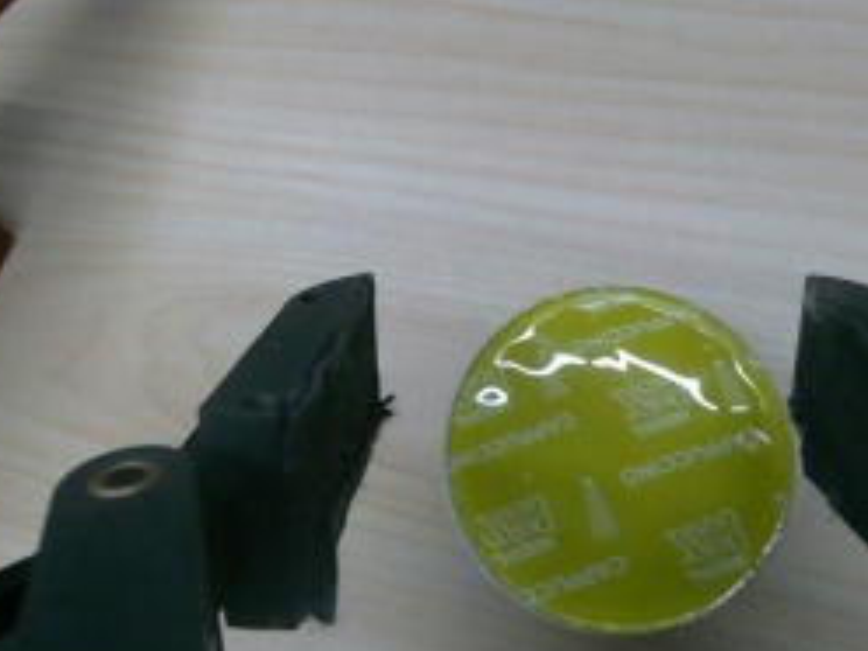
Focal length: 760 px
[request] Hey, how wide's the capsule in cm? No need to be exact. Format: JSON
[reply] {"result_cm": 4}
